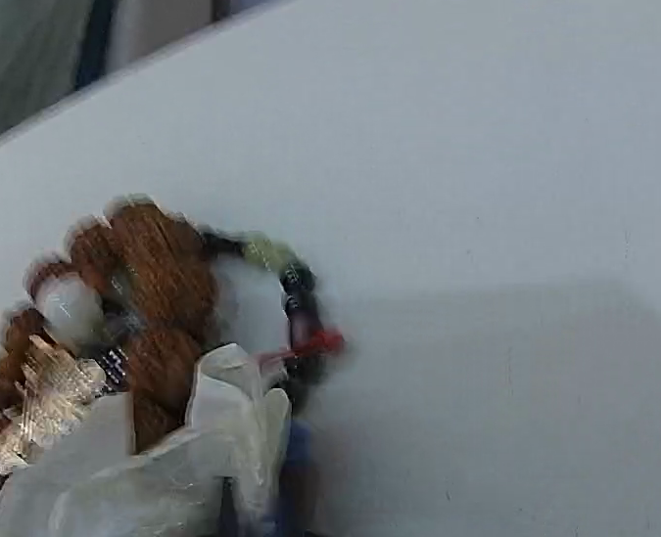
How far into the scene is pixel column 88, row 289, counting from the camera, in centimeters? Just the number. 15.6
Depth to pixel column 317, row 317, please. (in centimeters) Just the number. 15.1
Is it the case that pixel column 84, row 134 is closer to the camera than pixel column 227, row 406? No.
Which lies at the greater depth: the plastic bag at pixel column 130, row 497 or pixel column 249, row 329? pixel column 249, row 329
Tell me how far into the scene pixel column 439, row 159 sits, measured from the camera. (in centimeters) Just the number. 15.4
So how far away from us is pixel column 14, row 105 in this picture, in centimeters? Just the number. 40.2
